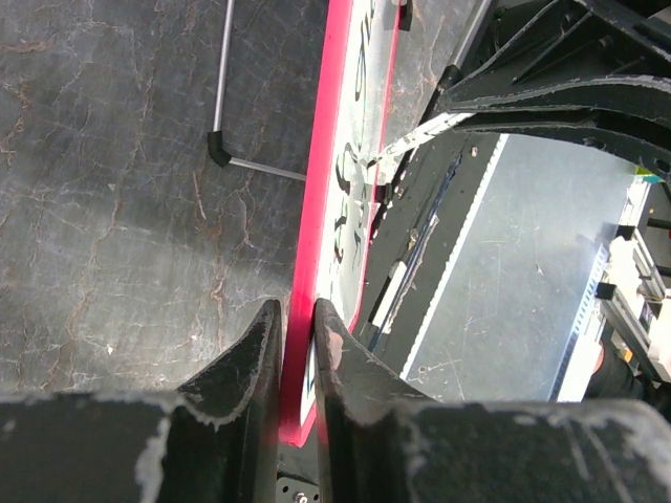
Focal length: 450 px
proximity winner point (77, 74) vs point (368, 372) ... point (368, 372)
nearer to lens (point (255, 180) / point (540, 64)) ... point (540, 64)
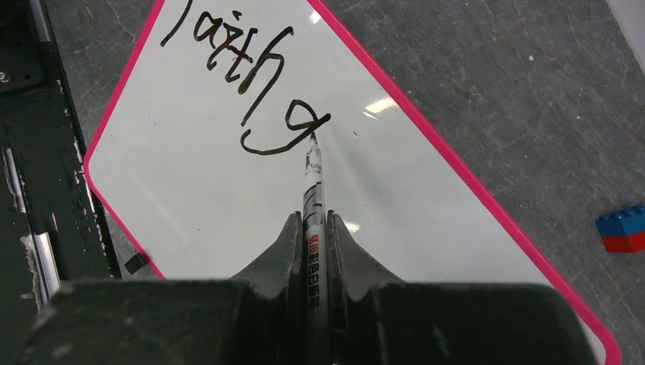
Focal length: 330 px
proximity winner point (323, 239) vs point (101, 40) ... point (323, 239)
nearer to lens (point (220, 176) / point (68, 66)) ... point (220, 176)
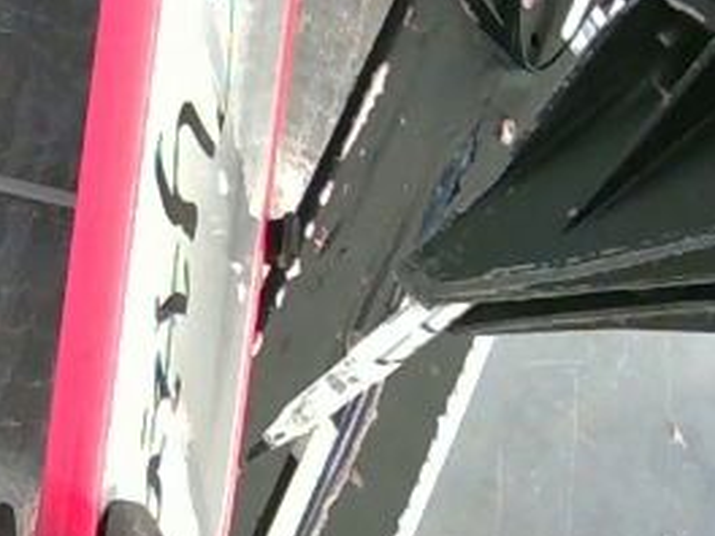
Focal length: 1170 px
proximity winner point (670, 52) vs point (17, 20) ... point (670, 52)
nearer to lens (point (274, 274) / point (556, 507)) ... point (274, 274)
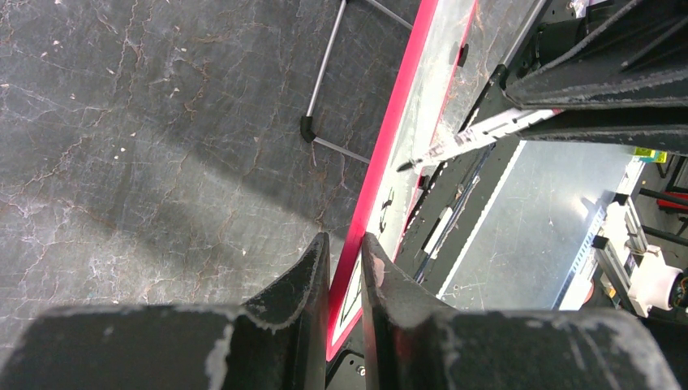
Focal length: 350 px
proximity winner point (38, 161) vs point (290, 257) ... point (38, 161)
nearer to lens (point (473, 294) / point (314, 110)) ... point (314, 110)
